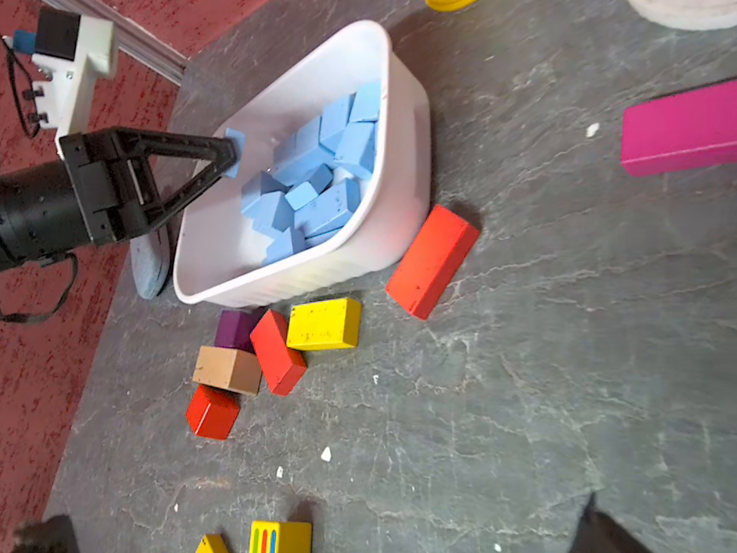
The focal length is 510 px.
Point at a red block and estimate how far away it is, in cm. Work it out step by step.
Pixel: (435, 256)
Opposite edges: (403, 306), (459, 217)
Size in the image = √((459 − 403)² + (306 − 217)²) = 105 px
Real size ≈ 5.9 cm
Distance = focal length × real size / size in the image = 510 × 5.9 / 105 = 28.7 cm
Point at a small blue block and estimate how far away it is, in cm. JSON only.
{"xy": [335, 116], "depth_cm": 39.7}
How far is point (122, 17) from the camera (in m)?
0.818
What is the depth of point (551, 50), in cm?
30.4
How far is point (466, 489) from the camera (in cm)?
25.7
